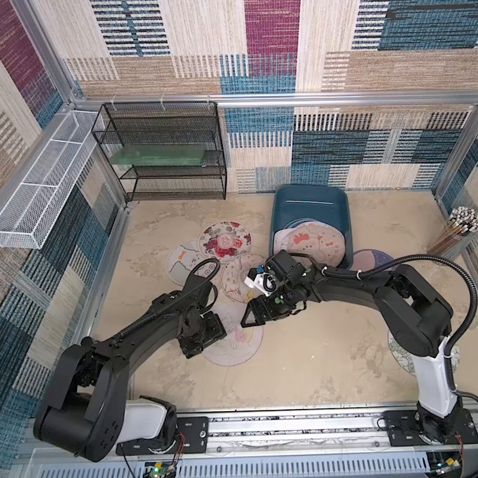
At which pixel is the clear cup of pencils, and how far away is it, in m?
(464, 222), 0.901 m
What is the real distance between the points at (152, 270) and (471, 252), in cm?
103.9
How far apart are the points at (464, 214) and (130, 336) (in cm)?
87.7
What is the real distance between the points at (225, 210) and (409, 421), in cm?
81.7
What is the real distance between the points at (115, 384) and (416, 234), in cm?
99.8
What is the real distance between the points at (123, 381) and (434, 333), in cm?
47.2
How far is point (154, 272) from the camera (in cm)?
103.6
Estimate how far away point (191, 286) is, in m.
0.74
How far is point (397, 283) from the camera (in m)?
0.57
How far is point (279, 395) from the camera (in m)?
0.81
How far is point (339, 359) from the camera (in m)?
0.85
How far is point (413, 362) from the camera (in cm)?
59.4
